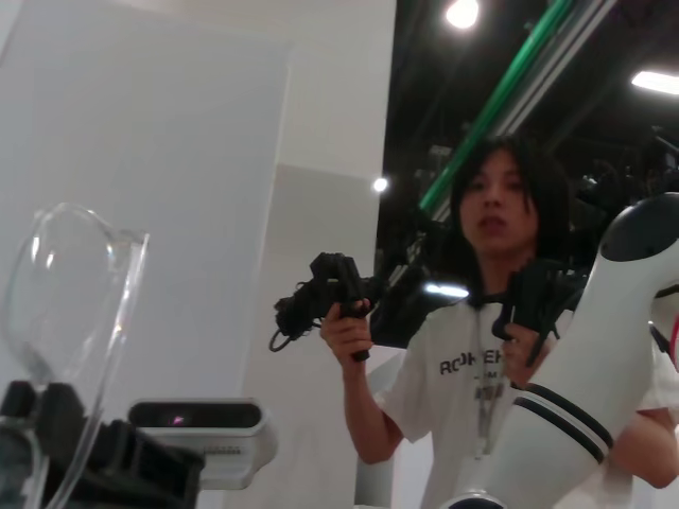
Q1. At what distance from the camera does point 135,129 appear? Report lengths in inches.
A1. roughly 35 in

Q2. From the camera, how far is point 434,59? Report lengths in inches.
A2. roughly 145 in

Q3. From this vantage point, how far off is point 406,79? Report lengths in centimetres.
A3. roughly 385 cm

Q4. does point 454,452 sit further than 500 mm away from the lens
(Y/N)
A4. Y

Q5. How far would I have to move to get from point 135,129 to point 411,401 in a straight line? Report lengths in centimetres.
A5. roughly 68 cm

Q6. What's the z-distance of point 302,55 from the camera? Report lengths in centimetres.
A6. roughly 206 cm

